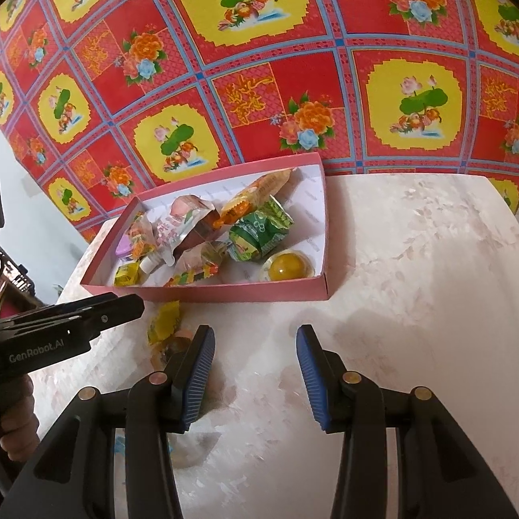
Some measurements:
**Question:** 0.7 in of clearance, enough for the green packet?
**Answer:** Nope

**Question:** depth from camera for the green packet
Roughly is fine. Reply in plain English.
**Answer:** About 8 in.

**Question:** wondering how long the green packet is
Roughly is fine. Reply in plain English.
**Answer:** Around 2 in long.

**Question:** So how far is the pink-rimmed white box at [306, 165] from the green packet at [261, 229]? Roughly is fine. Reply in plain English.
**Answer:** It comes to 5 in.

